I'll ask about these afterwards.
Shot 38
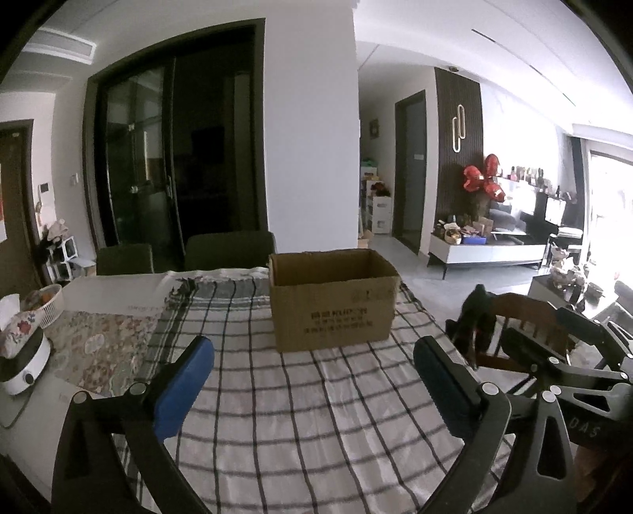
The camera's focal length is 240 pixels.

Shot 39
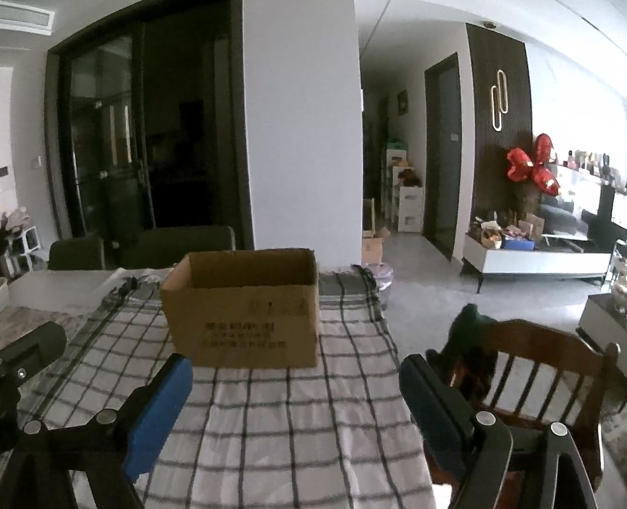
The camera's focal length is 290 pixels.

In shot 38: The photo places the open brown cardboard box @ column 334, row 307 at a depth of 427 millimetres.
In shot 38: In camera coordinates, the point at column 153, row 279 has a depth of 777 millimetres.
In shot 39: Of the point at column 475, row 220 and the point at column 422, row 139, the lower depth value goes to the point at column 475, row 220.
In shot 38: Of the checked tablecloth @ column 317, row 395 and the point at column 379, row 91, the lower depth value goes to the checked tablecloth @ column 317, row 395.
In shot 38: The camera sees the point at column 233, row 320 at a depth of 561 millimetres.
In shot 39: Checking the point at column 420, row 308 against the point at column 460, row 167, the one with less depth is the point at column 420, row 308.
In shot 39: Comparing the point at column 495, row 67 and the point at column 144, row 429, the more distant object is the point at column 495, row 67.
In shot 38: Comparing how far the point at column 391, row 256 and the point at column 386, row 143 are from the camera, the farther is the point at column 386, row 143.
